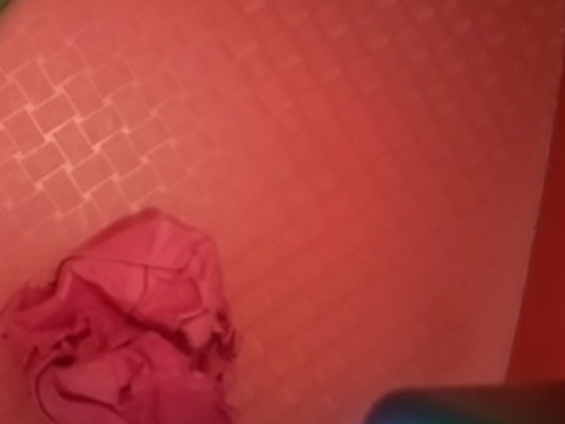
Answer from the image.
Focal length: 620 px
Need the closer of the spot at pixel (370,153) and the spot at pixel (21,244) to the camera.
I'd say the spot at pixel (21,244).

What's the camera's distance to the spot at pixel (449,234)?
I'd say 0.18 metres.

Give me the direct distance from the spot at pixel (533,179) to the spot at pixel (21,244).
roughly 0.14 metres

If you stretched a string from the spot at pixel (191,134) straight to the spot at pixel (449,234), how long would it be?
Somewhere around 0.08 metres.

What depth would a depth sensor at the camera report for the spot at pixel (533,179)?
It's about 0.20 metres away.

